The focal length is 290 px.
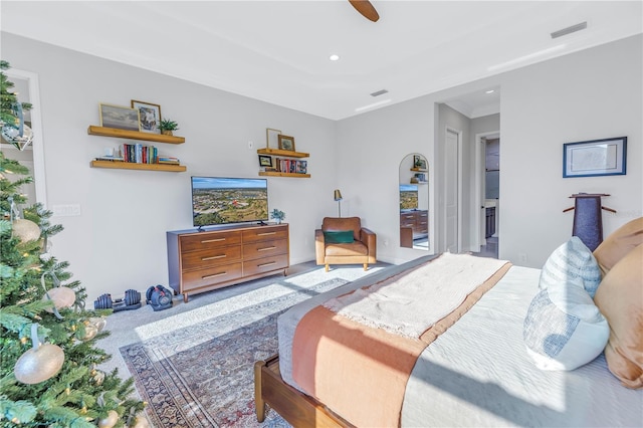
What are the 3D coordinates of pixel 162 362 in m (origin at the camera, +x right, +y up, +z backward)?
(-1.16, -1.08, -2.09)

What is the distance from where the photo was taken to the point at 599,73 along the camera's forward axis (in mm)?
3023

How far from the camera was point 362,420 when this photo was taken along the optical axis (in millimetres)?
1056

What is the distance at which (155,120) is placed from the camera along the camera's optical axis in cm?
340

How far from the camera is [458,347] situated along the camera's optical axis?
110cm

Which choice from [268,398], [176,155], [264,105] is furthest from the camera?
[264,105]

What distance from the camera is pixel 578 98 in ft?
10.3

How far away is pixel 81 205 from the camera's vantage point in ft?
9.79

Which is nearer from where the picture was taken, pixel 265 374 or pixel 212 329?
pixel 265 374

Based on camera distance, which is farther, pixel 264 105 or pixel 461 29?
pixel 264 105

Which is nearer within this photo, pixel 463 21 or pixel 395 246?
pixel 463 21

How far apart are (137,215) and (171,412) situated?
2424mm

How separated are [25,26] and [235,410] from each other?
147 inches

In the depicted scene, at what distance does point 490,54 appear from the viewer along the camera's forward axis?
336cm

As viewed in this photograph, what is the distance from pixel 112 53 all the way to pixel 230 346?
325cm

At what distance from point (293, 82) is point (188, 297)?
3192mm

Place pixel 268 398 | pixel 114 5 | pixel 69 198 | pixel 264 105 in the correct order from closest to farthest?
1. pixel 268 398
2. pixel 114 5
3. pixel 69 198
4. pixel 264 105

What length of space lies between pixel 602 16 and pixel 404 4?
1.92 m

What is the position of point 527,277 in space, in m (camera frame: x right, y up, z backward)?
(1.38, -0.43, -1.91)

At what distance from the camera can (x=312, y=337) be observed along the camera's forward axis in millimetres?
1285

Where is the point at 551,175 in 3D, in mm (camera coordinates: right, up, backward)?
(2692, 454, -3363)

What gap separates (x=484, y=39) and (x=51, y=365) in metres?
4.07

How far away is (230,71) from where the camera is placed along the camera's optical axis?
3.70 meters
